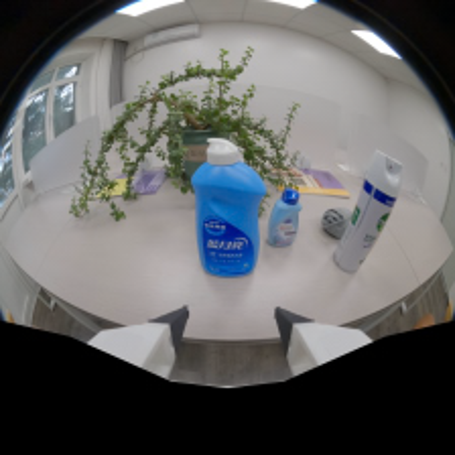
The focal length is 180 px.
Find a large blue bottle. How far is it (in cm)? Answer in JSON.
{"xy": [230, 193], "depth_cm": 17.8}
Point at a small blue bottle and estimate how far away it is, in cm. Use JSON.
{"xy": [283, 224], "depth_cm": 28.4}
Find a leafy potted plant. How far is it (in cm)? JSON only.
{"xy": [189, 120], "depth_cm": 41.0}
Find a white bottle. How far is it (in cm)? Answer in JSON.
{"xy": [362, 230], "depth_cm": 21.0}
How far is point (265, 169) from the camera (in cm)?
48.6
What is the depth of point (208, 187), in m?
0.17
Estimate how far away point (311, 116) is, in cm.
48.1
